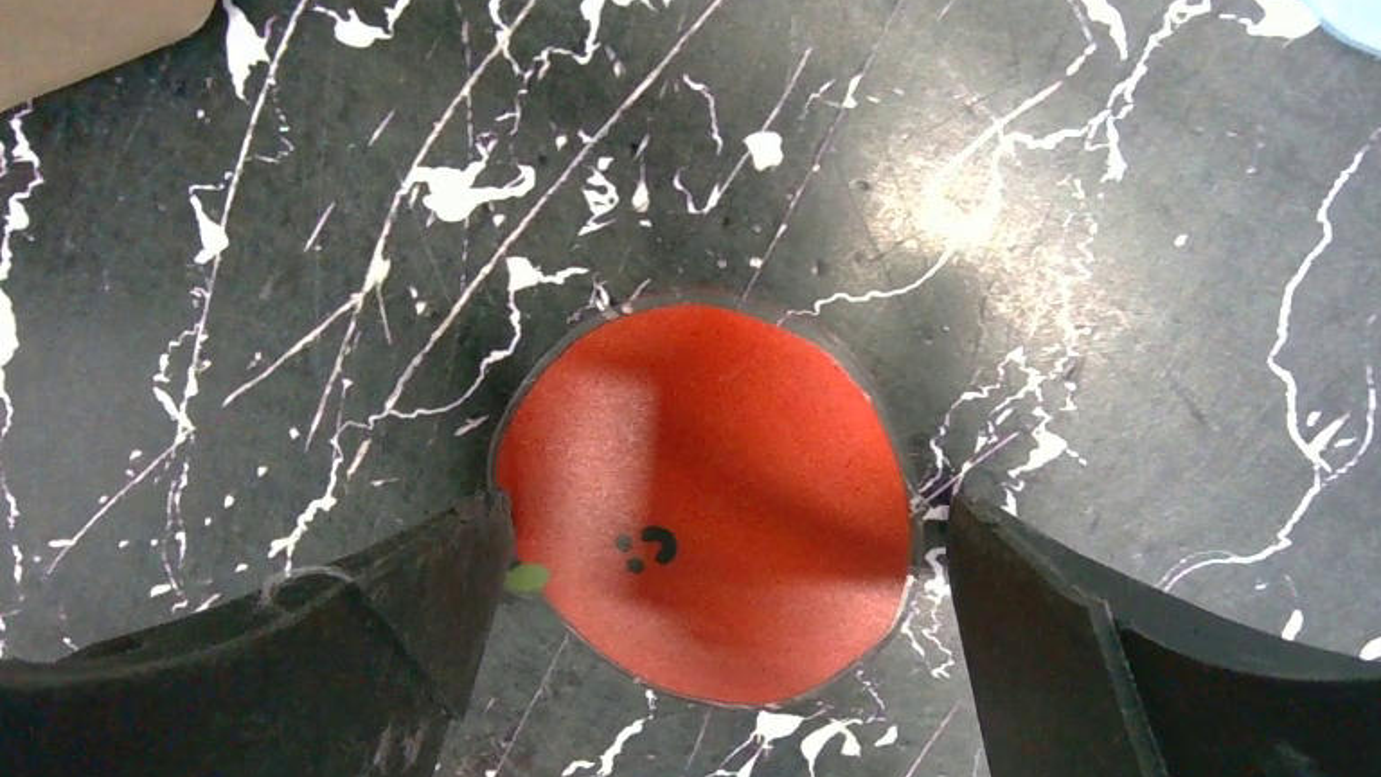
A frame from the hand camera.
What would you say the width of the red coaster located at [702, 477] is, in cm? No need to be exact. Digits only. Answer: 8
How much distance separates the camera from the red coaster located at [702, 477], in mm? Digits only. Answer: 150
